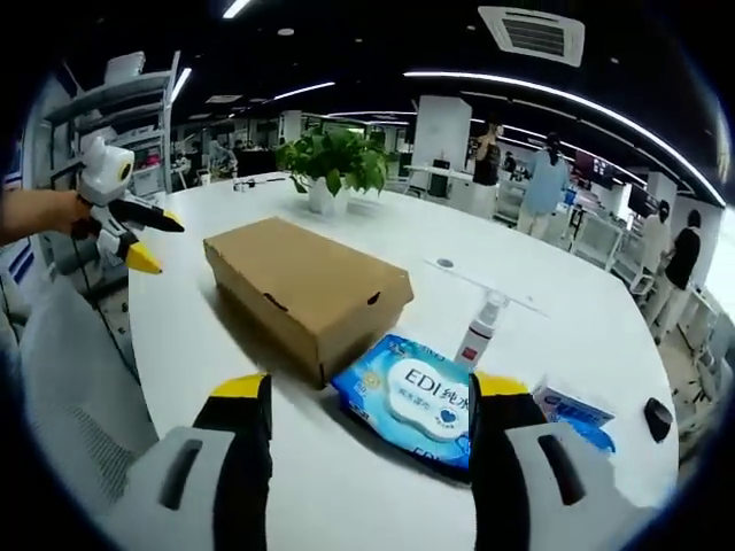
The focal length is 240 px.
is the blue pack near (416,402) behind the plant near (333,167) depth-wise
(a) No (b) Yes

a

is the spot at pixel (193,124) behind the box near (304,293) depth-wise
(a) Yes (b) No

a

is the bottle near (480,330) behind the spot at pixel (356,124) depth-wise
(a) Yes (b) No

b

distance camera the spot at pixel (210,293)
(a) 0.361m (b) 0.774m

a

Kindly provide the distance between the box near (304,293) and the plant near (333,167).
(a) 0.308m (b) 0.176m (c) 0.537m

c

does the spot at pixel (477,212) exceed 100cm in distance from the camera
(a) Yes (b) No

a

